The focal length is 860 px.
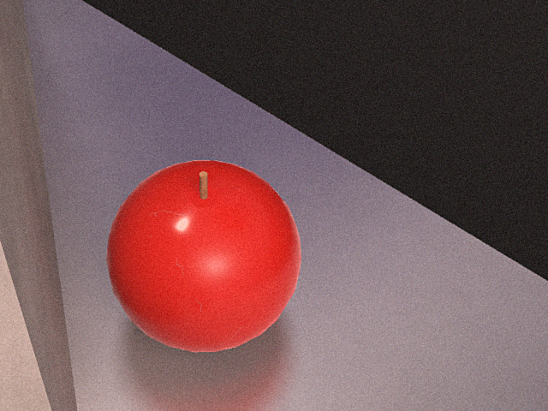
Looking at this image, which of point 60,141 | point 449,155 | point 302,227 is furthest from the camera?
point 449,155

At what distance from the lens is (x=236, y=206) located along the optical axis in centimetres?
27.1

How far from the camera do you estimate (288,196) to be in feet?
1.161

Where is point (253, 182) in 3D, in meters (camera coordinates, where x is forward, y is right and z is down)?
(0.282, -0.007, -0.007)

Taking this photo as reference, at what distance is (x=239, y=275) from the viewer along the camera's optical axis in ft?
0.868

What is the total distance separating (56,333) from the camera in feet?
0.811

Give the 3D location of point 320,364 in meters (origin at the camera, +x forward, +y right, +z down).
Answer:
(0.303, 0.016, 0.056)

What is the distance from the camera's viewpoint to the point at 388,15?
72.9cm

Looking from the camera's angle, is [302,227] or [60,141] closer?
[302,227]

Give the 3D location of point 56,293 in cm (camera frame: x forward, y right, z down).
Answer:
(28.4, -7.1, 2.9)

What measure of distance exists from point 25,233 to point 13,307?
0.141 ft

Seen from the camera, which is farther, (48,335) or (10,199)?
(48,335)

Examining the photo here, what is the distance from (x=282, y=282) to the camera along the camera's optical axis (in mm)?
276

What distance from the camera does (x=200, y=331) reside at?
0.271 meters

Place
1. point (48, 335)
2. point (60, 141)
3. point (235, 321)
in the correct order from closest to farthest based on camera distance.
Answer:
point (48, 335) < point (235, 321) < point (60, 141)

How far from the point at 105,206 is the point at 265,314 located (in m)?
0.101

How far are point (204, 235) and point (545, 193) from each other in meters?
0.530

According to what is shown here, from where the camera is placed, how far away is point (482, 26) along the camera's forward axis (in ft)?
2.206

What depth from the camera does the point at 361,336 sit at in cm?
31.1

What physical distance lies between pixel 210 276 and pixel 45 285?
0.051 m

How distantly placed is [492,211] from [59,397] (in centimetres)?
62.4

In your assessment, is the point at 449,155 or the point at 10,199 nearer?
the point at 10,199

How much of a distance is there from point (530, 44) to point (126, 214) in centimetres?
46.4
